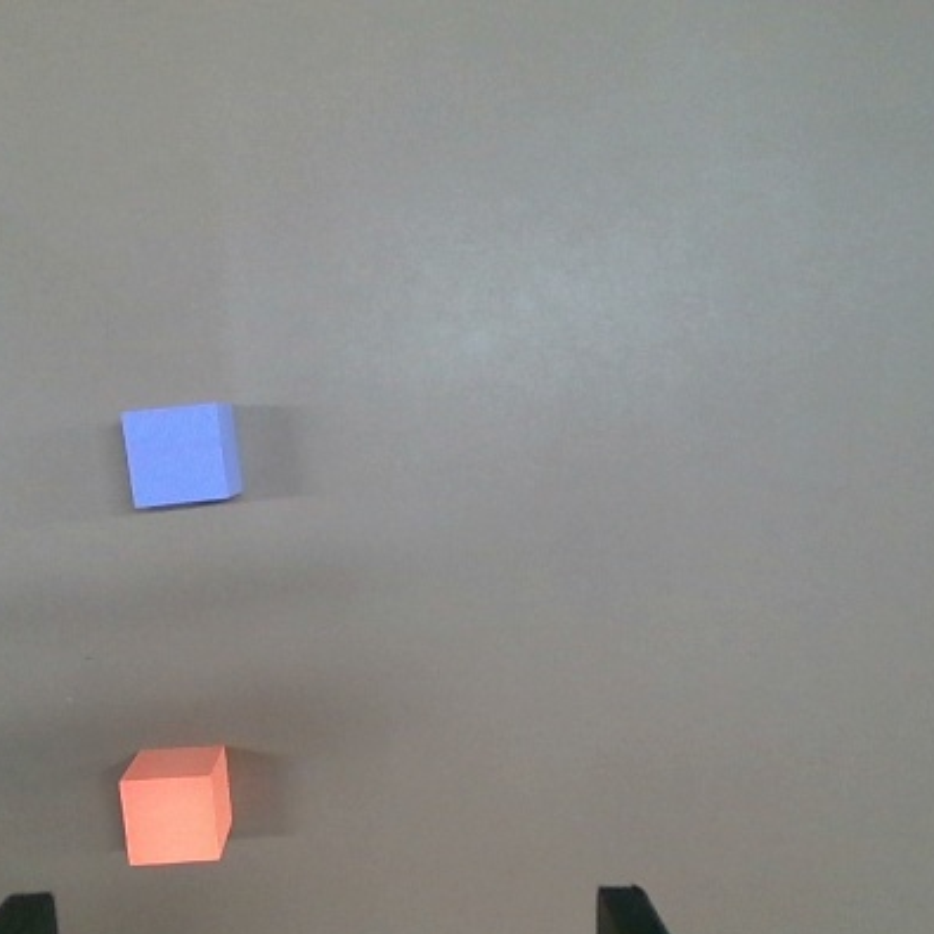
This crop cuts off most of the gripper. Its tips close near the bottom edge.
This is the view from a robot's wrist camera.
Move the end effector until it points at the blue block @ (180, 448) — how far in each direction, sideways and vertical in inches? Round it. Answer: 5 in to the left and 3 in up
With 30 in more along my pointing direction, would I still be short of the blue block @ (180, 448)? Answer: No
